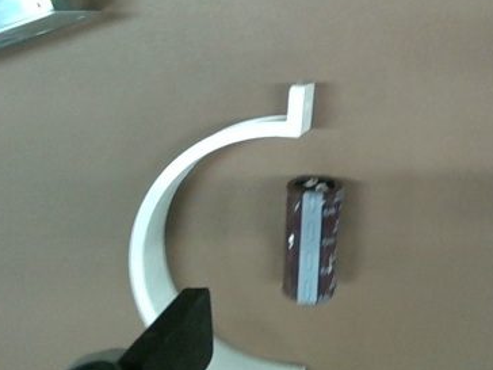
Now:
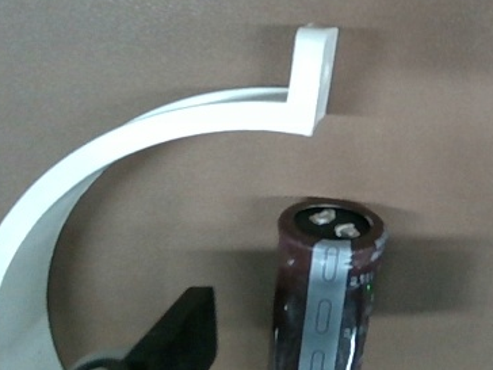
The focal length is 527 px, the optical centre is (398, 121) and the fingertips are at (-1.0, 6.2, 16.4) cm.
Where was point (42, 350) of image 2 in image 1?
[160, 256]
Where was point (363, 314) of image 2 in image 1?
[333, 232]
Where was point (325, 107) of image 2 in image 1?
[309, 124]
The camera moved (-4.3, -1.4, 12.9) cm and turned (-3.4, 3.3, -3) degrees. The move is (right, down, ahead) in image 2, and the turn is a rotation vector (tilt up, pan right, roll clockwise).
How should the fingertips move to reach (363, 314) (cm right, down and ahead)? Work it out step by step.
In image 1: (333, 232)
Lens distortion: small
Corrected for the turn = (333, 232) rotated by (3.4, -3.3, 3) degrees = (298, 196)
Parallax in y = 196 - 314 = -118 px
Pixels from centre = 196 - 121 = 75 px
Depth = (focal length * move down - pixels from centre * move ahead) / parallax = (527 * (-1.4) - 75 * 12.9) / (-118) = (-737.8 - 967.5) / (-118) = -1705.3 / (-118) = 14.5 cm
Right of the camera = (x - centre x) * depth / focal length = (363 - 398) * 14.5 / 527 = -1.0 cm
Down from the camera = (y - centre y) * depth / focal length = (314 - 121) * 14.5 / 527 = 5.3 cm
Offset = (right, down, depth) - fingertips = (-1.0, 5.3, 14.5) - (-1.0, 6.2, 16.4) = (0.0, -0.9, -1.9) cm
Between the fingers? maybe
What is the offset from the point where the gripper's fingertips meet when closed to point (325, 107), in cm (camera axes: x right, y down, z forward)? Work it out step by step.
In image 1: (309, 124)
Lens distortion: small
Corrected for the turn = (309, 124) rotated by (3.4, -3.3, 3) degrees = (278, 87)
Parallax in x = 278 - 325 = -47 px
Pixels from centre = 278 - 398 = -120 px
Depth = (focal length * move right - pixels from centre * move ahead) / parallax = (527 * (-4.3) - (-120) * 12.9) / (-47) = (-2266.1 - (-1548)) / (-47) = -718.1 / (-47) = 15.3 cm
Right of the camera = (x - centre x) * depth / focal length = (325 - 398) * 15.3 / 527 = -2.1 cm
Down from the camera = (y - centre y) * depth / focal length = (107 - 121) * 15.3 / 527 = -0.4 cm
Offset = (right, down, depth) - fingertips = (-2.1, -0.4, 15.3) - (-1.0, 6.2, 16.4) = (-1.1, -6.6, -1.1) cm
Between the fingers? no
